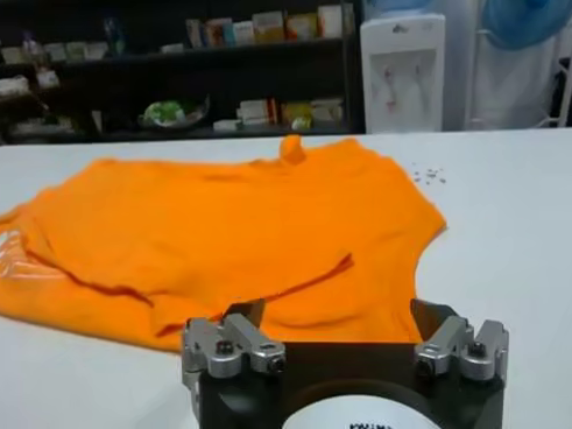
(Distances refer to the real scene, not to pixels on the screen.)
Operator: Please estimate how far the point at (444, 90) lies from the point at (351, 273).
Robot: 1.659 m
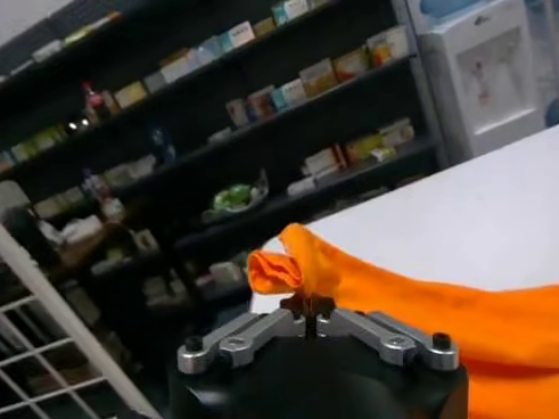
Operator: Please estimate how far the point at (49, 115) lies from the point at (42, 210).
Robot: 0.540 m
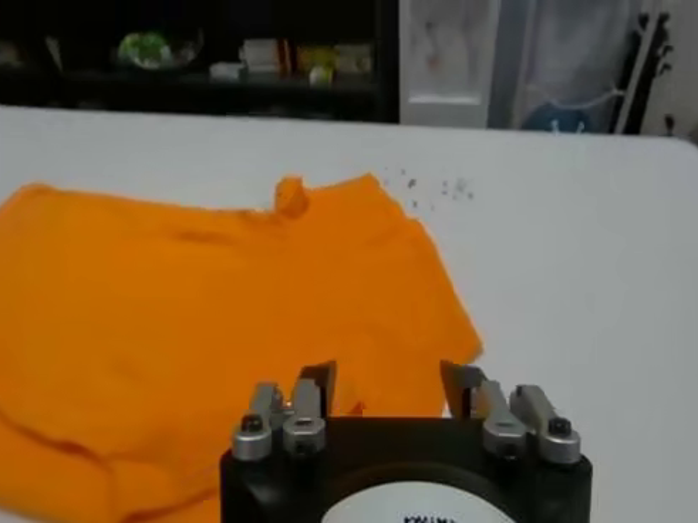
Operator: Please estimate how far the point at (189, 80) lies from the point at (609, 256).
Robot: 1.810 m
